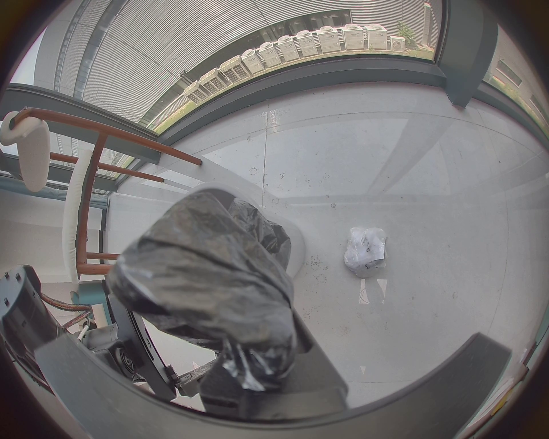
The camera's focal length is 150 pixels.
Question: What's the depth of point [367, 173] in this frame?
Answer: 31.5 centimeters.

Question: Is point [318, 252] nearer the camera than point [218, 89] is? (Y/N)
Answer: Y.

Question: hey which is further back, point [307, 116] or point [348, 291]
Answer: Point [307, 116].

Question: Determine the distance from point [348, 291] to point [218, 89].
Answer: 81.2 centimeters.

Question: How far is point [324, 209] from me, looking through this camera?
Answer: 35.4 centimeters.

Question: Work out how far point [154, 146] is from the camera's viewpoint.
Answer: 37.7 centimeters.

